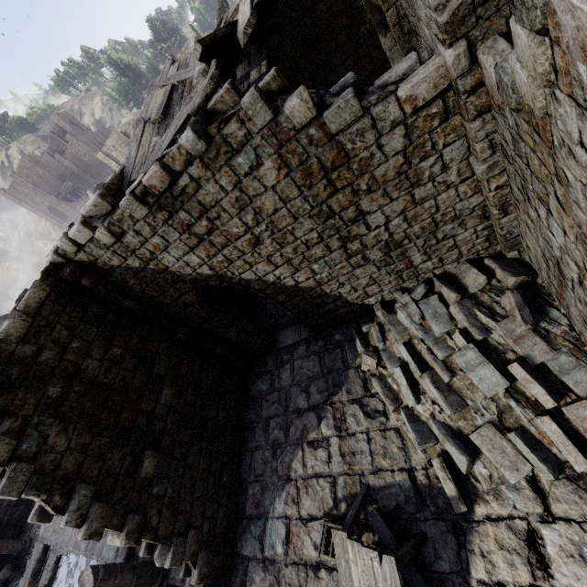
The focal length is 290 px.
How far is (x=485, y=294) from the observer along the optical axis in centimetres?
613

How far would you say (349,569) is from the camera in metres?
5.44

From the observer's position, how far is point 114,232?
644cm

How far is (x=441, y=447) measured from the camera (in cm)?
588

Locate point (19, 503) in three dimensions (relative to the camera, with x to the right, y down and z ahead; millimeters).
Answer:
(-17228, 13188, 18469)

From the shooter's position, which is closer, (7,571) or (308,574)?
(308,574)

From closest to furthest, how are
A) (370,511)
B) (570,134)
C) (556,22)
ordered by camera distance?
(556,22)
(570,134)
(370,511)

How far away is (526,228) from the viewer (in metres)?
5.14

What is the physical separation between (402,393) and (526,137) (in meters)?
5.34

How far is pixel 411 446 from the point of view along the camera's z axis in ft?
21.0

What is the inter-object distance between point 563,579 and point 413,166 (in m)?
6.68

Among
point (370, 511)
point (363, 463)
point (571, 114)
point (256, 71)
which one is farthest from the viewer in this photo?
point (256, 71)

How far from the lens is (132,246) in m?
6.74

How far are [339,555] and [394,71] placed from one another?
27.8 feet

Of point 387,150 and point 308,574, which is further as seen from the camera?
point 308,574

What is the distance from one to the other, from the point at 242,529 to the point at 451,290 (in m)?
8.39

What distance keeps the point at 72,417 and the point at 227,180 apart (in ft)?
20.1

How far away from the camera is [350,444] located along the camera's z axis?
23.9 feet

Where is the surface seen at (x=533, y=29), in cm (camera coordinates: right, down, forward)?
(161, -177, 197)

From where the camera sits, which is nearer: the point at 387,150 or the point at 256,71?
the point at 387,150

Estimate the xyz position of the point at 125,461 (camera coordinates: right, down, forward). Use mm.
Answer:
(-3974, 3974, 6930)

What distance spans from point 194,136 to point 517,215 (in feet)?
18.8

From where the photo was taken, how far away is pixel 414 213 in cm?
586
